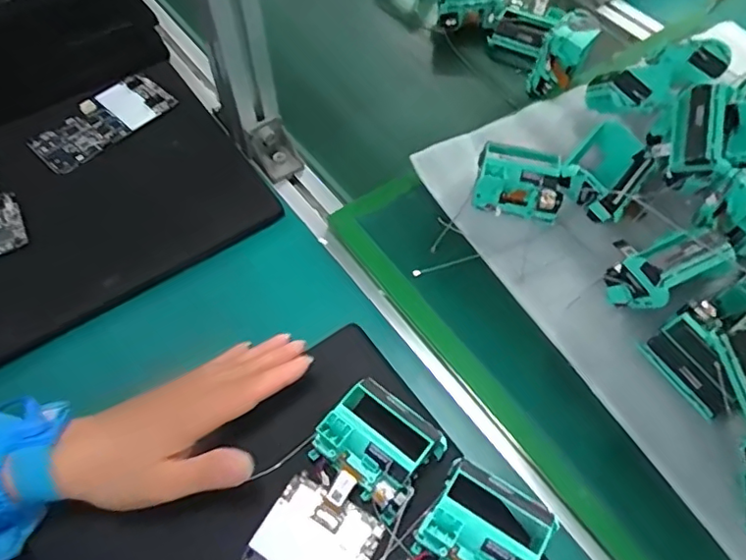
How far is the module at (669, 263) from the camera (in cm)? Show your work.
Edges: (603, 280), (737, 258)
Actual span: about 10.0 cm
Span in pixels = sqrt((737 - 603)^2 + (280 - 258)^2) = 136 px
Focal length: about 560 px
Distance from the camera = focal length * actual span / span in pixels = 560 * 10.0 / 136 = 41.2 cm
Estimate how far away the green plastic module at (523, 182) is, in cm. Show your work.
Edges: (475, 179), (563, 196)
Actual span: about 7.5 cm
Span in pixels = sqrt((563 - 475)^2 + (196 - 179)^2) = 90 px
Distance from the camera = focal length * actual span / span in pixels = 560 * 7.5 / 90 = 46.7 cm
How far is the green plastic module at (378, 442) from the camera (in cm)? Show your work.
Edges: (318, 423), (412, 494)
Actual span: about 7.4 cm
Span in pixels = sqrt((412 - 318)^2 + (494 - 423)^2) = 118 px
Distance from the camera = focal length * actual span / span in pixels = 560 * 7.4 / 118 = 35.1 cm
